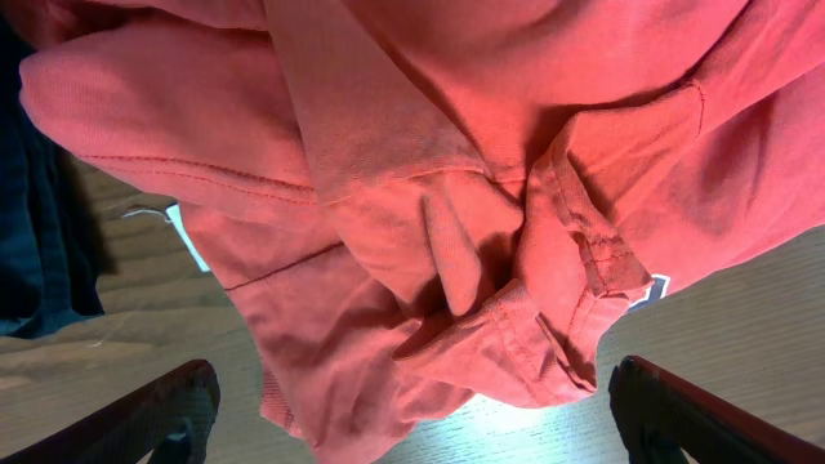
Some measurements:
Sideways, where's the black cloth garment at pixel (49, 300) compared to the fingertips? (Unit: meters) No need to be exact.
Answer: Left 0.14 meters
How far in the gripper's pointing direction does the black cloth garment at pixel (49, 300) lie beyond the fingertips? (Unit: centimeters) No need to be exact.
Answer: Approx. 6 centimeters
